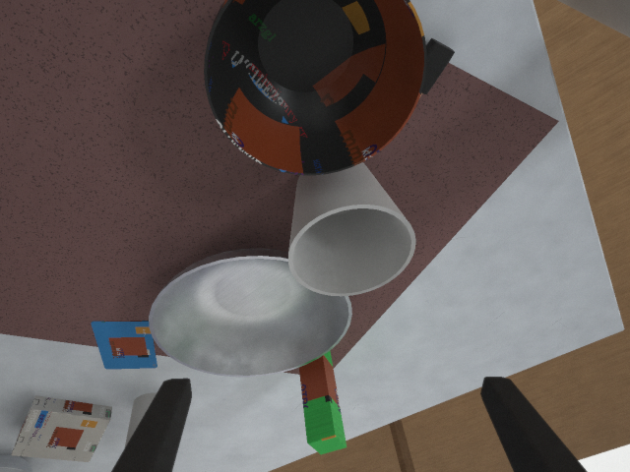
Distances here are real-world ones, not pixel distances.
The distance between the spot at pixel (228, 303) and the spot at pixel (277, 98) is 214 mm.
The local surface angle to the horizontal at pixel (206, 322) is 29 deg.
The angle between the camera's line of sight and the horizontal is 46 deg.
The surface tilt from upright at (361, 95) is 40 deg.
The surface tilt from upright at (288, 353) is 34 deg.
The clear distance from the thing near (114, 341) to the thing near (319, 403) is 149 mm.
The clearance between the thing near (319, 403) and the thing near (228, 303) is 13 mm.
